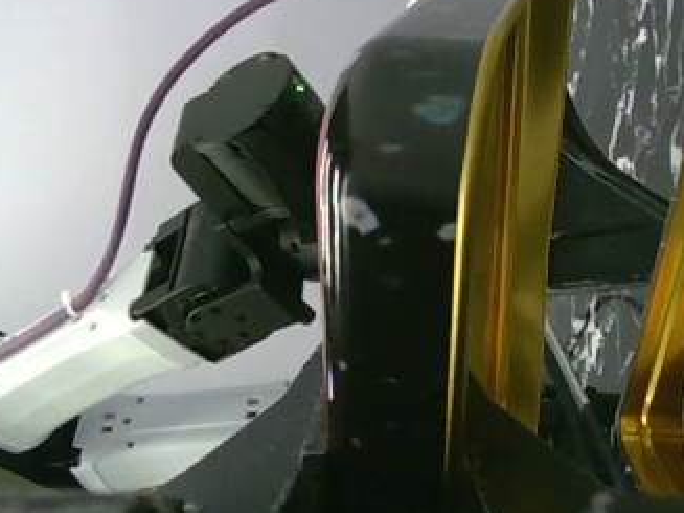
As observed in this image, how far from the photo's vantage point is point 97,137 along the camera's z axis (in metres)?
0.813

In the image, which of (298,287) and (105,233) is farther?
(105,233)

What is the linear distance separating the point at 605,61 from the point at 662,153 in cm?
12.6

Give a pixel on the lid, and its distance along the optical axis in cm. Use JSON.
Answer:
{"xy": [450, 112], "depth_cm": 8.3}

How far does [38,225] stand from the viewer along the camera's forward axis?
0.854m

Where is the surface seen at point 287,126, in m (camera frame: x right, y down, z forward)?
(-0.023, -0.055, 0.349)

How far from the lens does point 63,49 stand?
0.778m

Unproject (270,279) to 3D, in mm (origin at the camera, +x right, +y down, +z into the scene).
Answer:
(-35, 11, 408)

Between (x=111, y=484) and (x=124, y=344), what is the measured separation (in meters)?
0.153

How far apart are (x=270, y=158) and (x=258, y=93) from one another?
0.028 meters

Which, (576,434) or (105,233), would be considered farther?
(105,233)

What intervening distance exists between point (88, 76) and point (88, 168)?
93 millimetres

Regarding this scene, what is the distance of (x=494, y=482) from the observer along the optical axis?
0.265 ft

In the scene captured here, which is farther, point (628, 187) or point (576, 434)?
point (576, 434)

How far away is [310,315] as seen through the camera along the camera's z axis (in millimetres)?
426

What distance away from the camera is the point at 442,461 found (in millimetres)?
86

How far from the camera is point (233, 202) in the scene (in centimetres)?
38.6

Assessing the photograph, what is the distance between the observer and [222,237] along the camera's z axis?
41.9cm
